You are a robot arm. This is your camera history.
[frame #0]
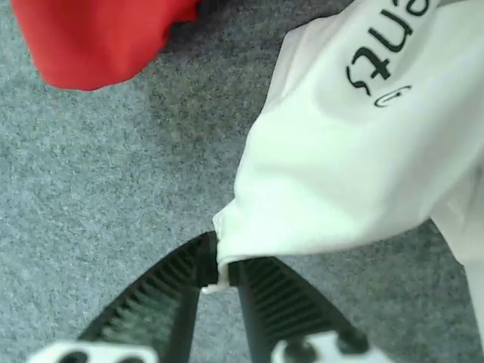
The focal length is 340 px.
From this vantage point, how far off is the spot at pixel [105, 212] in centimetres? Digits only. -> 23.1
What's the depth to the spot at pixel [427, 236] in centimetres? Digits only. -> 17.6
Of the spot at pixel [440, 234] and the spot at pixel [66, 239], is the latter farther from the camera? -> yes
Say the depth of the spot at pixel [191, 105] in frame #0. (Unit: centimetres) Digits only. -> 20.1
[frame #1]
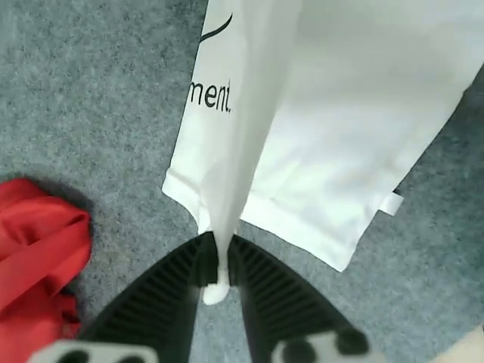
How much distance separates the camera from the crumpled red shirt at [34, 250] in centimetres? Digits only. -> 24.6
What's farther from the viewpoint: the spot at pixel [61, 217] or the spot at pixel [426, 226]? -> spot at pixel [61, 217]
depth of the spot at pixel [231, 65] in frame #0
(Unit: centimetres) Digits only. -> 19.0
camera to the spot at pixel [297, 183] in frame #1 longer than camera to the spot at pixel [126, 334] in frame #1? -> yes
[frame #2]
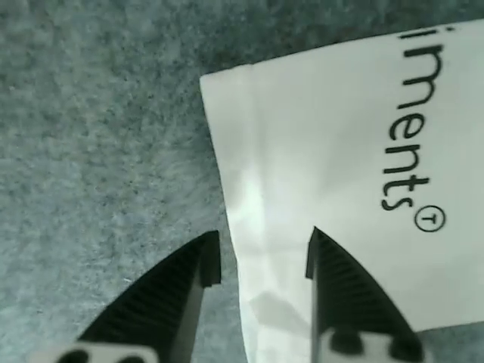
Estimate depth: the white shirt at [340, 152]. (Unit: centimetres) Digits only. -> 13.5
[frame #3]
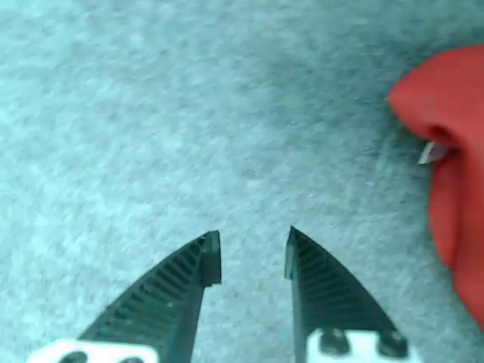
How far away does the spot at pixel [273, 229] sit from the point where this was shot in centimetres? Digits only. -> 20.7
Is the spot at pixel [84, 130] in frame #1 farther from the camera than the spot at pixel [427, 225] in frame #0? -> yes
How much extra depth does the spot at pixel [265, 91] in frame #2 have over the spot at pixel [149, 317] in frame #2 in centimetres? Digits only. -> 3.6
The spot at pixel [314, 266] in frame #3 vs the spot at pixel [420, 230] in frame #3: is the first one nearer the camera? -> yes
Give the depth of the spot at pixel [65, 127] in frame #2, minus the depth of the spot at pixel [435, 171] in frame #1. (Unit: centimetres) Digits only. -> -9.0
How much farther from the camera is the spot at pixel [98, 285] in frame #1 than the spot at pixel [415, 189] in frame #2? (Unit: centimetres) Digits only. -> 15.3
